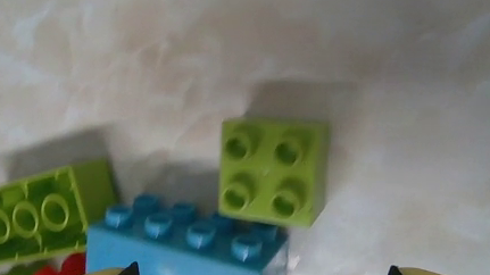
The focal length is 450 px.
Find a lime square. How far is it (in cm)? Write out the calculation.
Pixel: (273, 171)
Endpoints: (270, 223), (276, 120)
Apparent size = √((276 - 270)² + (223 - 120)²) = 103 px
Real size ≈ 3.3 cm
Distance from the camera = focal length × real size / apparent size = 450 × 3.3 / 103 = 14.4 cm
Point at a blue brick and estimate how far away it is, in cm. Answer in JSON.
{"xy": [192, 259], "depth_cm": 14.0}
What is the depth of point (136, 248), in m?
0.146
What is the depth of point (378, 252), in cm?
15.1
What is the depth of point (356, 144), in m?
0.150
